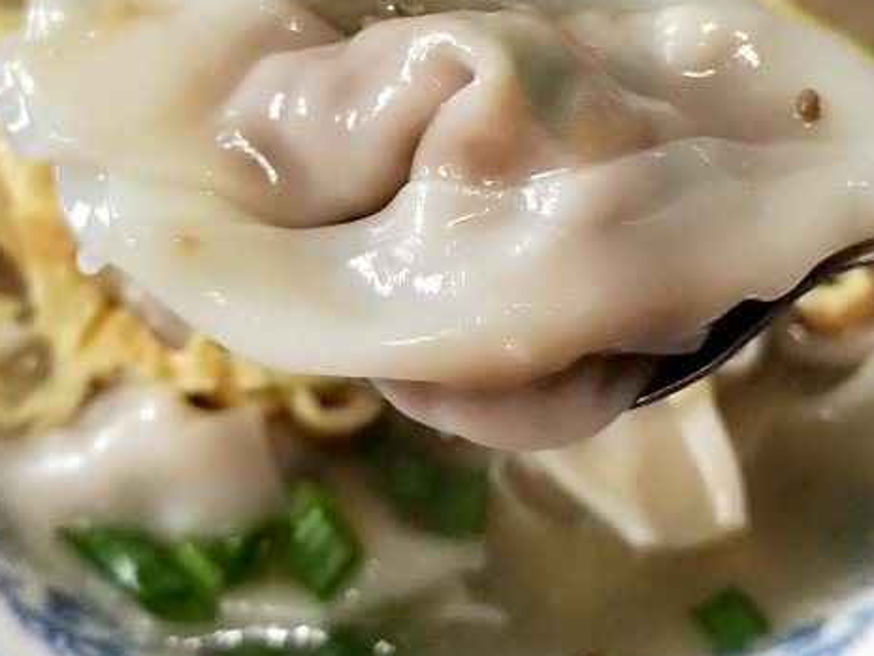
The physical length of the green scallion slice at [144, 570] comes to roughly 2.2cm.
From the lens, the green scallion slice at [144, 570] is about 31.9cm away.
